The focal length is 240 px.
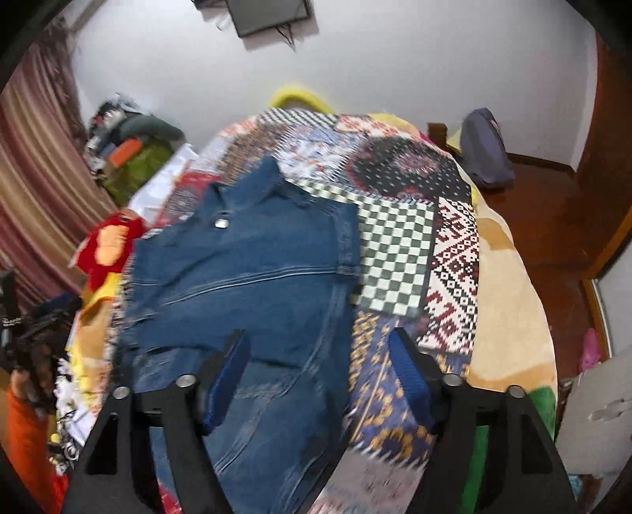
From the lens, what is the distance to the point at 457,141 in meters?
1.123

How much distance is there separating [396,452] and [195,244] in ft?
1.468

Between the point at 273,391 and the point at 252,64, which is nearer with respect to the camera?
the point at 273,391

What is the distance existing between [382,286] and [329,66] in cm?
133.0

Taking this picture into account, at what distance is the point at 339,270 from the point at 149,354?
36.3 centimetres

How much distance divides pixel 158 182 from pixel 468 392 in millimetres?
1147

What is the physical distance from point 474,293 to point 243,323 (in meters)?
0.291

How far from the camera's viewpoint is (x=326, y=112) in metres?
1.242

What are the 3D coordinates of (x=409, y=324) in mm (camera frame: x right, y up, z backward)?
(107, -70, -269)

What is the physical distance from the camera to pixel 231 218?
16.03 inches

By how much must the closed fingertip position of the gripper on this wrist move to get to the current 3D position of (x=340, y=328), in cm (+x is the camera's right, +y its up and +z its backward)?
(2.3, -3.5, -14.2)

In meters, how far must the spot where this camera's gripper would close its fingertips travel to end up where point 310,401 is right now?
0.143

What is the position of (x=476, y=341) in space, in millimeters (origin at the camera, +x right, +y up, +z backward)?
(178, -85, -224)

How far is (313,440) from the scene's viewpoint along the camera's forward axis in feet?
0.639

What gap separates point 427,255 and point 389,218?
0.301 ft

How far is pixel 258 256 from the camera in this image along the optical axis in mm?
335

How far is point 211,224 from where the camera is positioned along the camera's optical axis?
1.366ft

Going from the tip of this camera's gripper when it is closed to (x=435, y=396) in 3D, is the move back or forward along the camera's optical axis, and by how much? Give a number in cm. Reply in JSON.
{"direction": "back", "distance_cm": 6.3}

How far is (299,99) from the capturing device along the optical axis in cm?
117.8

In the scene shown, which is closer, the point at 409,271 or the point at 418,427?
the point at 418,427

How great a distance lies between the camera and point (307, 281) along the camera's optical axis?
11.61 inches

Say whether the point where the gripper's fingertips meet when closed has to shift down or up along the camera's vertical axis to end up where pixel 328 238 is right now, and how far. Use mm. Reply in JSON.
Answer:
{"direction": "up", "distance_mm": 73}

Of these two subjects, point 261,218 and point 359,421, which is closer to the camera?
point 359,421

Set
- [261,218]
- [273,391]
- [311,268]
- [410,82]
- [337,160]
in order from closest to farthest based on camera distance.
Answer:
[273,391]
[311,268]
[261,218]
[337,160]
[410,82]

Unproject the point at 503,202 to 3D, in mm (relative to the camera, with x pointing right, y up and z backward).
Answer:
(1007, 346, -1012)

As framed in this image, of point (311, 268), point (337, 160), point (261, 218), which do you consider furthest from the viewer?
point (337, 160)

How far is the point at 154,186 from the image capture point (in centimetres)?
82.0
